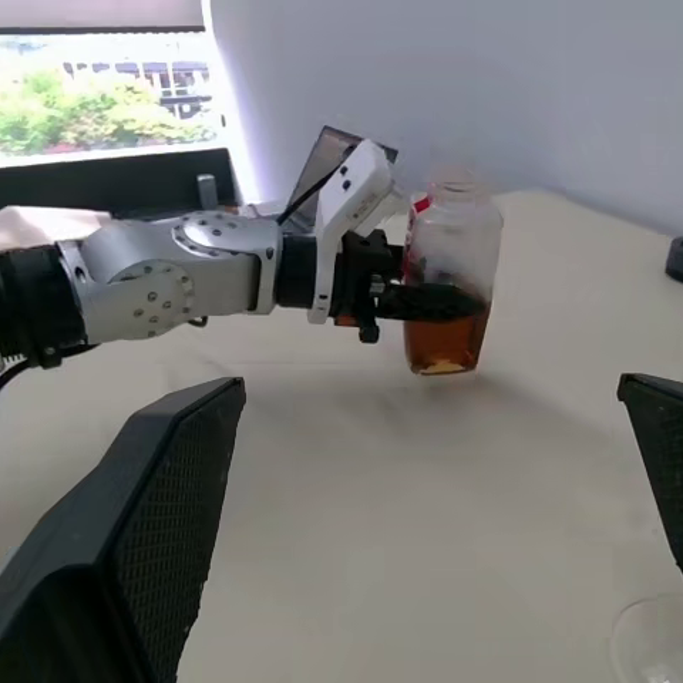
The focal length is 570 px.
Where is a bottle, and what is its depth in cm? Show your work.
Position in the image: (456, 241)
Opposite edges: (433, 373), (465, 172)
Size in pixels = √((465 − 433)² + (373 − 172)²) = 204 px
Actual size ≈ 14.7 cm
Distance from the camera = focal length × actual size ÷ size in pixels = 570 × 14.7 ÷ 204 = 41.1 cm
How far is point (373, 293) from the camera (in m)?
0.378
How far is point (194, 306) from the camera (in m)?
0.337
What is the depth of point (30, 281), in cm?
29.0
